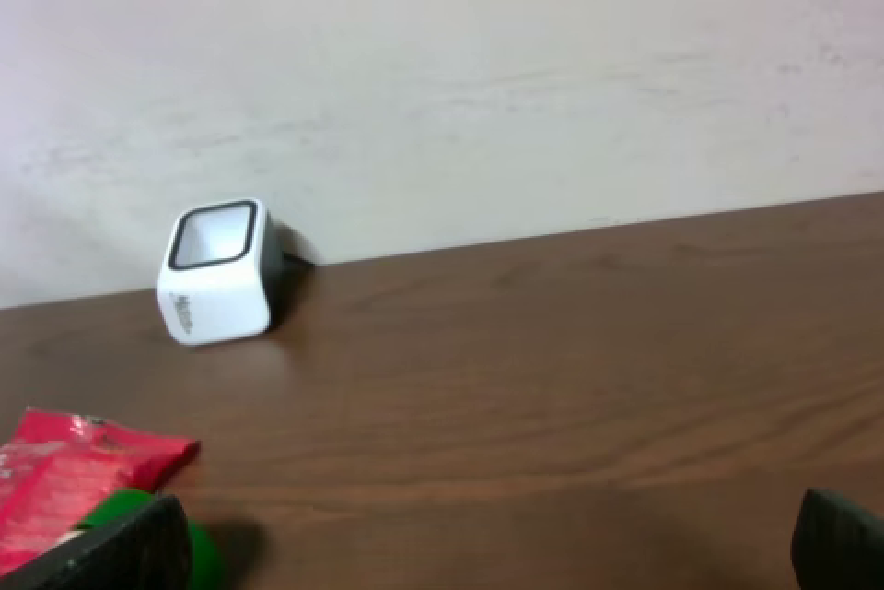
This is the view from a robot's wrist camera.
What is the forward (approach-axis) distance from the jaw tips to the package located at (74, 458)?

About 206mm

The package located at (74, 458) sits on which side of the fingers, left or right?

Left

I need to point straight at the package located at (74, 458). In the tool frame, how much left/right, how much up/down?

Left 237mm and down 138mm

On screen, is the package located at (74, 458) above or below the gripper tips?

Above

